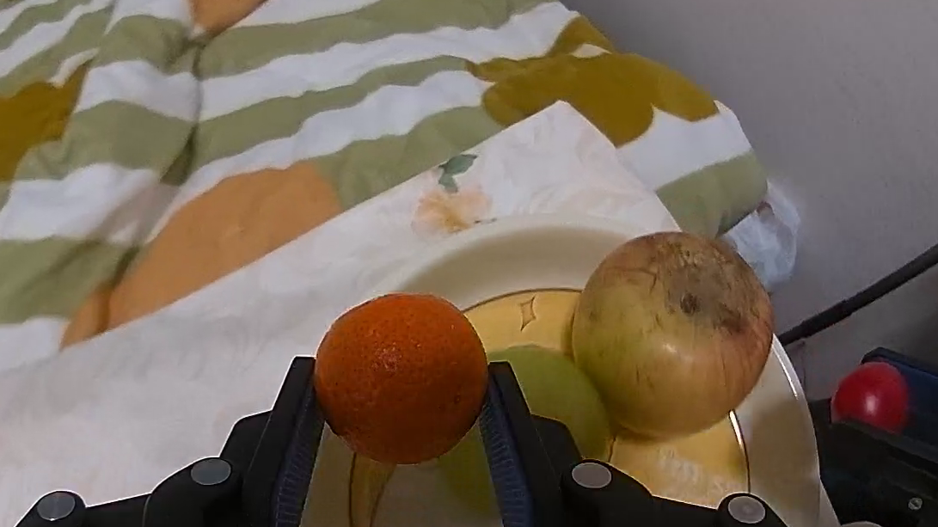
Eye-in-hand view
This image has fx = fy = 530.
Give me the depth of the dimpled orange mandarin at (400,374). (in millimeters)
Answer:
96
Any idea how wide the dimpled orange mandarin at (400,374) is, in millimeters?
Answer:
35
